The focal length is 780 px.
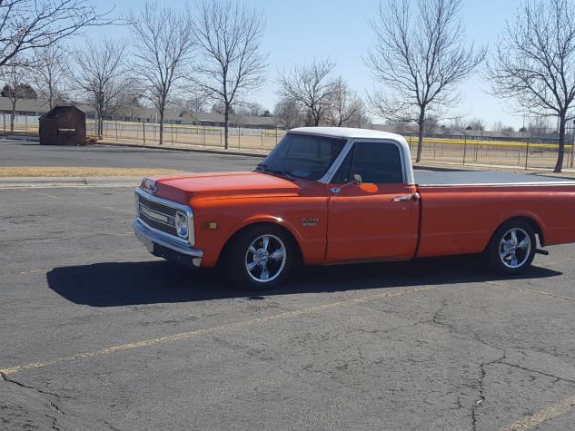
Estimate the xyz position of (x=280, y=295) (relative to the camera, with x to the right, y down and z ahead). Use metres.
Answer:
(-0.07, 0.80, 7.99)

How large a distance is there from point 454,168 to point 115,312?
29.3 metres

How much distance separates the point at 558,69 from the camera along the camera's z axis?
32.5 m

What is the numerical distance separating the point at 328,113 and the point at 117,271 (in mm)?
41086

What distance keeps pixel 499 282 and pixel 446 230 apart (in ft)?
2.99

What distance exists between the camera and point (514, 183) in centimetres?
941

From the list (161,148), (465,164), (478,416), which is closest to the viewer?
(478,416)

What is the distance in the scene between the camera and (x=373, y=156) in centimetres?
861

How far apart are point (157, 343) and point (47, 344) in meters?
0.80

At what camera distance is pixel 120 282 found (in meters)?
8.45

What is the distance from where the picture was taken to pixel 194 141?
64.6 meters

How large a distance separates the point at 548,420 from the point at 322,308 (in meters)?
3.06

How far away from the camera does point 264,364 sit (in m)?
5.83

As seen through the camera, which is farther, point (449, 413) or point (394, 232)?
point (394, 232)

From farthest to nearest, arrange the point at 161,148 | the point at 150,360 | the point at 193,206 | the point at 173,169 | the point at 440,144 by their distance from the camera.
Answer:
the point at 440,144
the point at 161,148
the point at 173,169
the point at 193,206
the point at 150,360

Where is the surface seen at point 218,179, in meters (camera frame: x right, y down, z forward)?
(-0.72, -0.39, 8.43)

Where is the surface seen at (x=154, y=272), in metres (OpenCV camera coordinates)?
(-1.46, 0.64, 9.03)

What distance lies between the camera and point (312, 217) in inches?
317

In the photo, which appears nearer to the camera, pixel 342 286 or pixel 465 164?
pixel 342 286

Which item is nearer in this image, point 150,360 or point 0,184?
point 150,360

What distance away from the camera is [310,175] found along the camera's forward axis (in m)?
8.47

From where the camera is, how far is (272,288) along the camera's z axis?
814 cm

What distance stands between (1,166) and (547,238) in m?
18.4
